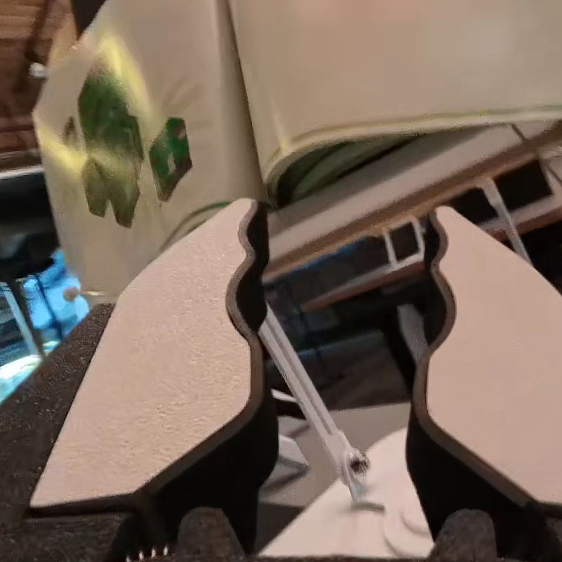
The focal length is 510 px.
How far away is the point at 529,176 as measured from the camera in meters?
2.38

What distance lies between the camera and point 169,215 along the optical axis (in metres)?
0.24

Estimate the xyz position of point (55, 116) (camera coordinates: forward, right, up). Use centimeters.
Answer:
(34.6, -14.3, 10.9)

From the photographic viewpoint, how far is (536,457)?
65 millimetres

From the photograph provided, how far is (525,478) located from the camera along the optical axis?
63mm

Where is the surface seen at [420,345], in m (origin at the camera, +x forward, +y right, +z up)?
(2.480, 0.712, -0.309)

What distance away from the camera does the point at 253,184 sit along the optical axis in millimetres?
228

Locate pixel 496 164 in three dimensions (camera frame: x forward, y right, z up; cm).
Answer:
(19.1, 8.7, 4.7)

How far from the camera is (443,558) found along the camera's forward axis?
0.184 feet

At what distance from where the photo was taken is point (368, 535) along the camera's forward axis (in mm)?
270

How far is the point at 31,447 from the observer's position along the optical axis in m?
0.07

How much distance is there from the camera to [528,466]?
6.4 cm
